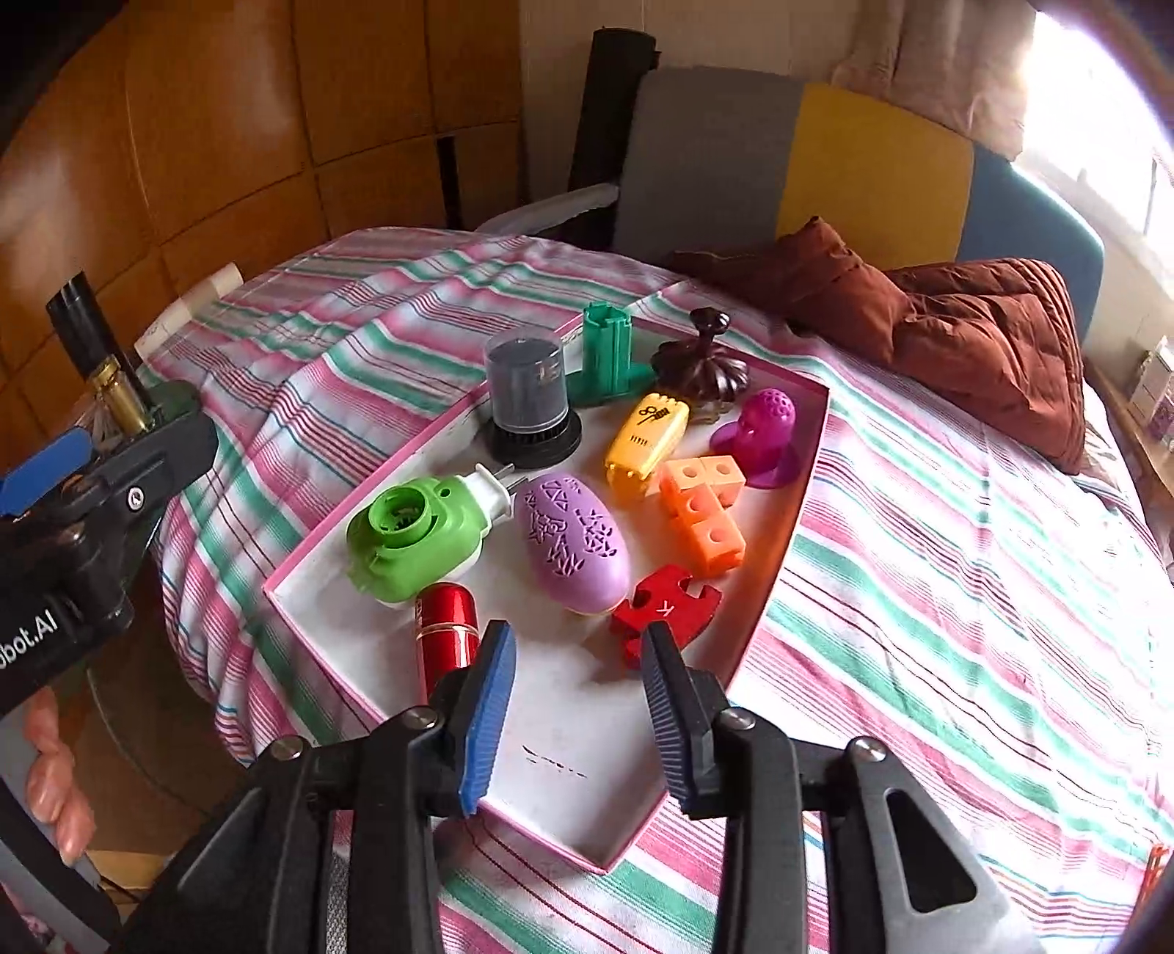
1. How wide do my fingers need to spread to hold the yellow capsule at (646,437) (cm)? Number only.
2.8
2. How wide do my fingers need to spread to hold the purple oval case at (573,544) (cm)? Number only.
4.1
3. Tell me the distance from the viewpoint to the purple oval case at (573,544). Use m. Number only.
0.187
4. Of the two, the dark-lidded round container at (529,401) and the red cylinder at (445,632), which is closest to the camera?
red cylinder
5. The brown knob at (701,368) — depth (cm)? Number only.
25.7
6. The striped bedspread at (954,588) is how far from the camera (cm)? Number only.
20.2
